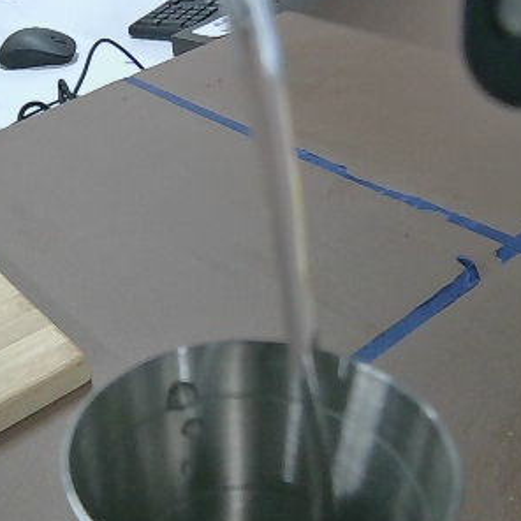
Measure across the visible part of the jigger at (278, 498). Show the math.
Physical span ~ 8.5 cm
Endpoints: (69, 498), (460, 498)
Span in pixels = 460 - 69 = 391 px
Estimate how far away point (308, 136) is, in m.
0.612
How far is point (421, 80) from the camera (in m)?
0.669
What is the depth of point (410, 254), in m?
0.477
